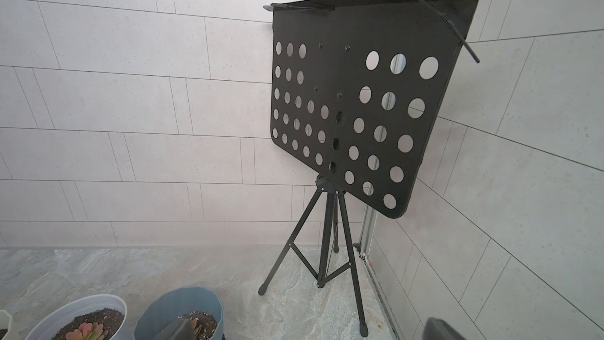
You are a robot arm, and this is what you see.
Robot, how far up or down in your own frame do you need to shift to line up with the black music stand at [363, 48]? -> 10.4cm up
If the end effector travels 20cm straight along where it's pointed, does it stop short of the black music stand at [363, 48]? (Y/N) -> Y
Left/right offset of the black music stand at [363, 48] with respect to the end effector? -> 8.0cm to the right
